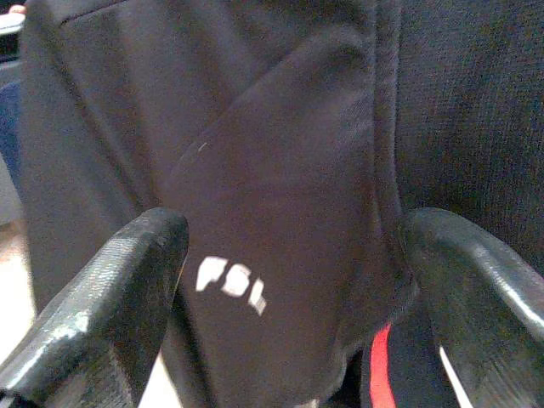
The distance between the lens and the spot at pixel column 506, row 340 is 61 millimeters.
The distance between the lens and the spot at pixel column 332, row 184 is 124 millimeters.
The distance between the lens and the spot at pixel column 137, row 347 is 66 millimeters.
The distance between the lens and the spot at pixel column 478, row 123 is 92 millimeters.
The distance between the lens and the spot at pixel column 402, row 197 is 112 millimeters.
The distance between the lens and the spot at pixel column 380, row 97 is 103 millimeters.
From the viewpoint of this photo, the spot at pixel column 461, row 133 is 95 millimeters away.
